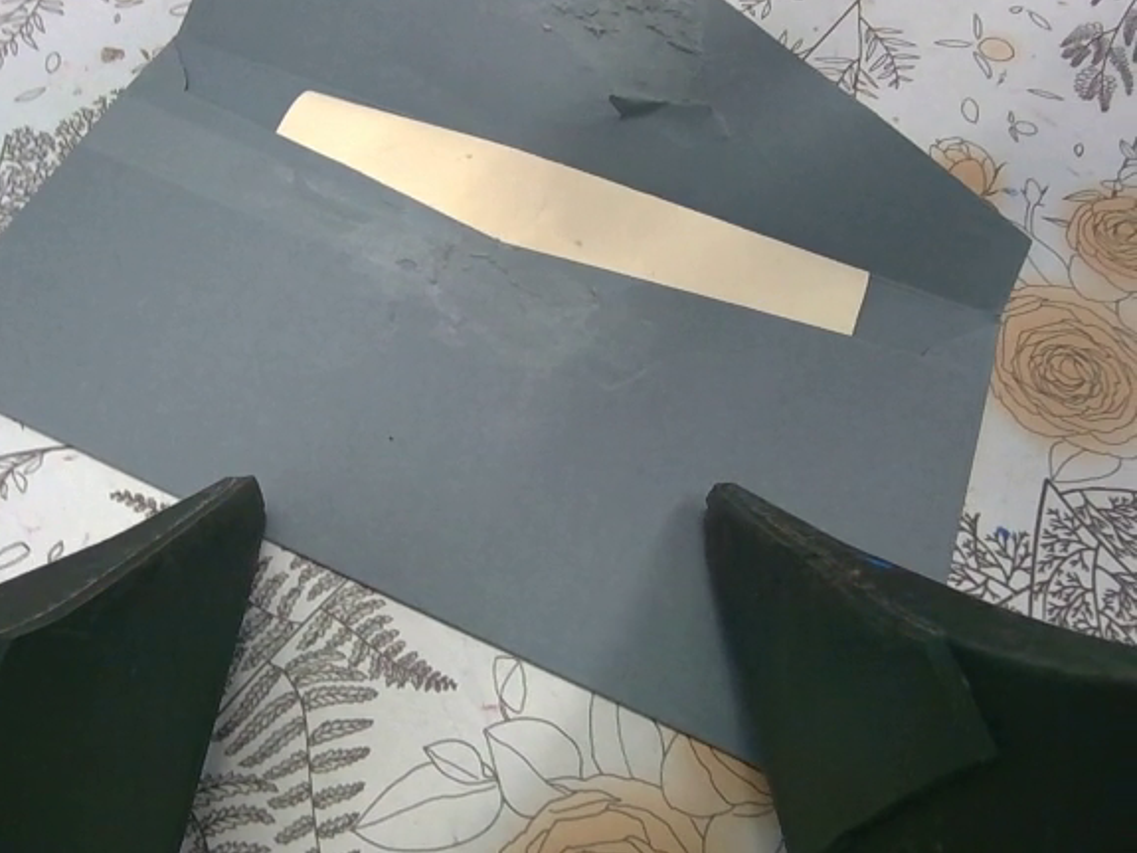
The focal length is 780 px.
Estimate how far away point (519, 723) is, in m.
0.14
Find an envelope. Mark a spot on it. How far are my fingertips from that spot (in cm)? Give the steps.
Where the fingertips would meet: pixel (481, 499), depth ~ 14.9 cm
Envelope: pixel (489, 422), depth ~ 16.1 cm
Ahead = object depth - fingertip depth = 16.1 - 14.9 = 1.2 cm
Right of the fingertips ~ 0.2 cm
Down from the fingertips ~ -1.4 cm
Straight-line distance = sqrt(ahead**2 + right**2 + down**2) = sqrt(1.2**2 + 0.2**2 + (-1.4)**2) = 1.9 cm
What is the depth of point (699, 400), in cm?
16.3
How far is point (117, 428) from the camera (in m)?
0.16
